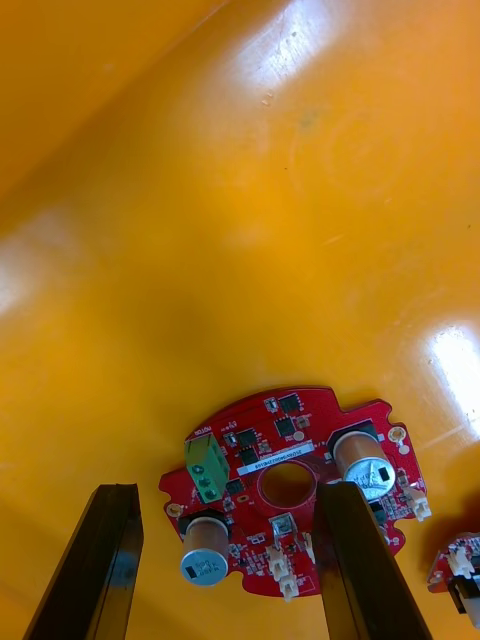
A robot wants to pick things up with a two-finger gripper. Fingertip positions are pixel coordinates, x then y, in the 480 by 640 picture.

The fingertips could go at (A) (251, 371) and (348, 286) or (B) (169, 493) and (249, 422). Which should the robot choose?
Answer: B

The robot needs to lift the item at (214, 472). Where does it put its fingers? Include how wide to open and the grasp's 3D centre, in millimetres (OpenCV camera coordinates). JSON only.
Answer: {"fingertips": [[169, 479], [249, 439]], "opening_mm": 32, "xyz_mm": [-7, 51, 133]}

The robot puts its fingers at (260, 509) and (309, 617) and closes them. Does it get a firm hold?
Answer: Yes

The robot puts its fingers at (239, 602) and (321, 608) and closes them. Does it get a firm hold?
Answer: No

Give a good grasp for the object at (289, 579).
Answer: [[247, 578], [317, 554]]

